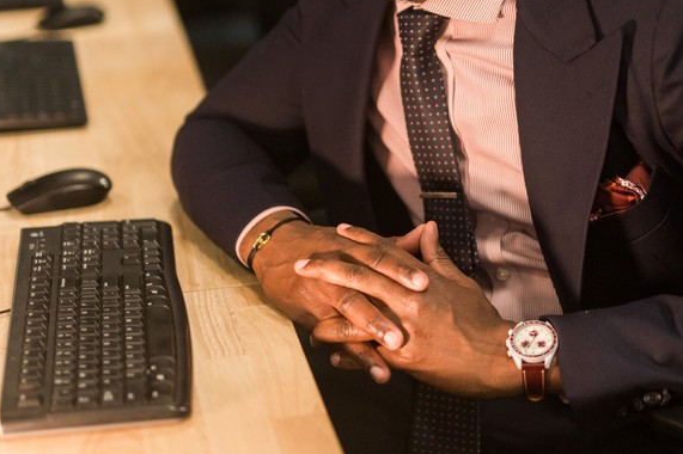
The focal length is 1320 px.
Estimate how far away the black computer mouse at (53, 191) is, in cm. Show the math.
Edge pixels: (7, 199), (111, 183)
True size ≈ 13.9 cm
Size in the image = √((111 - 7)² + (199 - 183)²) = 105 px
Distance from the camera = focal length × true size / size in the image = 1320 × 13.9 / 105 = 174.7 cm
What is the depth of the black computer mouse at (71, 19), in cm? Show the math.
Edge pixels: (39, 21), (105, 15)
True size ≈ 12.7 cm
Size in the image = √((105 - 39)² + (21 - 15)²) = 66 px
Distance from the camera = focal length × true size / size in the image = 1320 × 12.7 / 66 = 254.0 cm
